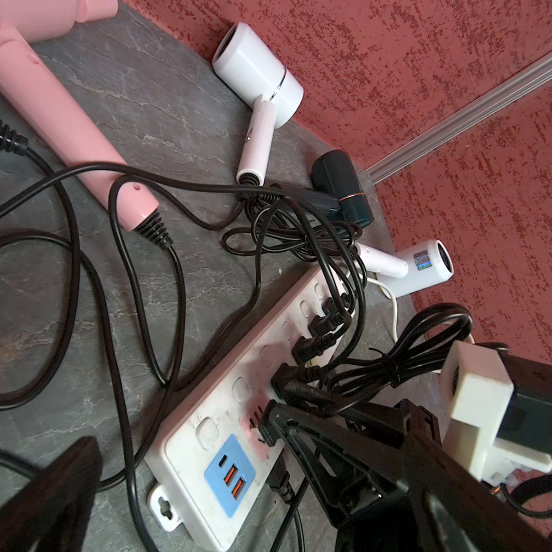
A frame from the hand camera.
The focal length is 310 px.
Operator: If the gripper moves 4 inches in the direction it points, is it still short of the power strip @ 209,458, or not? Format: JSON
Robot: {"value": false}
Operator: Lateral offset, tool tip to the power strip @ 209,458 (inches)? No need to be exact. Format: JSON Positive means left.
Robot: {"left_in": 1}
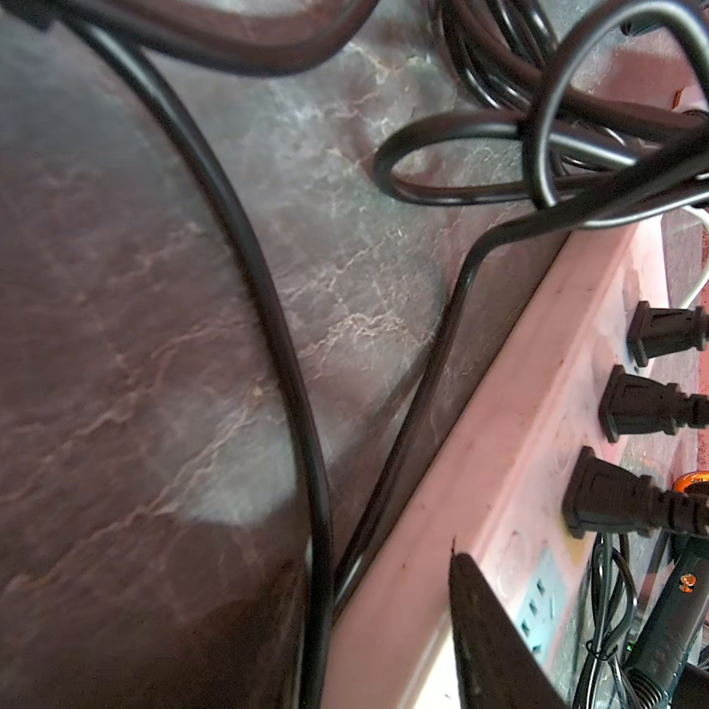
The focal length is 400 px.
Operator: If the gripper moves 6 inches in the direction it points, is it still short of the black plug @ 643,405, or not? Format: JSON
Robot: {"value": false}
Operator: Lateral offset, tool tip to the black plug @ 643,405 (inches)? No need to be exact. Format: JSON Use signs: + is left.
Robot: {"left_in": -4}
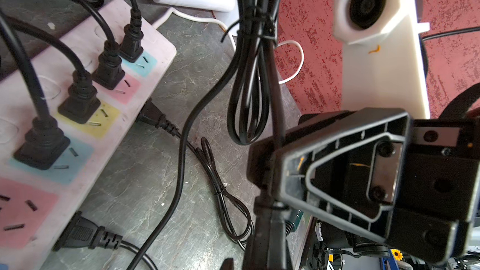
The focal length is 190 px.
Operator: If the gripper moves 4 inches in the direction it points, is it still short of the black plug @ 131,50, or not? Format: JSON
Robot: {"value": true}
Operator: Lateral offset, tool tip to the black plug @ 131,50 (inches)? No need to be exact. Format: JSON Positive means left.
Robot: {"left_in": 5}
